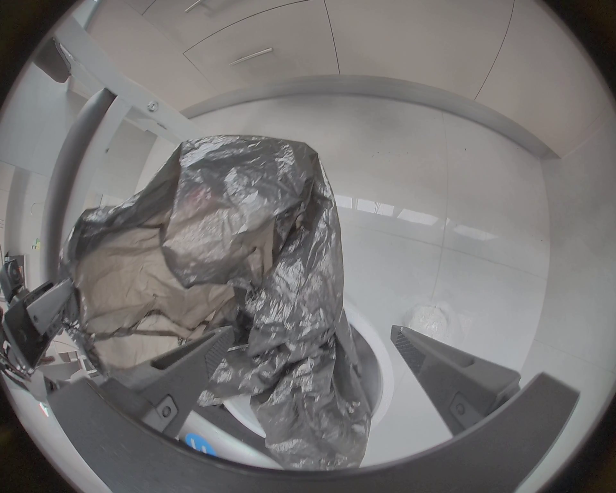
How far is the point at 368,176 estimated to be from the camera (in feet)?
1.293

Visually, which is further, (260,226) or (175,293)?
(175,293)

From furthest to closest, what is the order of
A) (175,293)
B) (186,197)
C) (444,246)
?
(444,246)
(175,293)
(186,197)

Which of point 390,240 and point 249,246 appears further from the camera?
point 390,240

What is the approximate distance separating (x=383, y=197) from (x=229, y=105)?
0.774 meters

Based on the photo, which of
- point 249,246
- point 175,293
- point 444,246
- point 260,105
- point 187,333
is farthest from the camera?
point 260,105

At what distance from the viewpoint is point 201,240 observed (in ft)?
0.300

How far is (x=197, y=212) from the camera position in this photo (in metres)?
0.086

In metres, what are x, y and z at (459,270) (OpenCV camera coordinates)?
(0.368, 0.055, 0.314)

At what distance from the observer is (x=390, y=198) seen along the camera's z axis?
0.375m

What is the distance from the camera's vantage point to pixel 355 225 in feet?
1.285

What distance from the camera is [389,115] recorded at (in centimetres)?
39.1

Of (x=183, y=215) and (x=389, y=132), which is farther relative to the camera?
(x=389, y=132)

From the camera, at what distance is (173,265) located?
9.9 cm

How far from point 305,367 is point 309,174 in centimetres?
14.5

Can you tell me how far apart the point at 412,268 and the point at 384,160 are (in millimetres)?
284

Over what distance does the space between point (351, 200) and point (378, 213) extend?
0.074m

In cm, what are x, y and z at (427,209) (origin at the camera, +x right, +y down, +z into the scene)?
(29.3, -9.2, 34.9)

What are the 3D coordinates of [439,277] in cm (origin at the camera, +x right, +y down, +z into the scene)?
(31.2, 7.2, 32.8)

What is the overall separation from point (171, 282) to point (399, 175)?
49.1 cm

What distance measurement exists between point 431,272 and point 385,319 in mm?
156

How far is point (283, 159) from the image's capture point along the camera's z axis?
9.5 centimetres

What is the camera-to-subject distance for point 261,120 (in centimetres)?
50.7
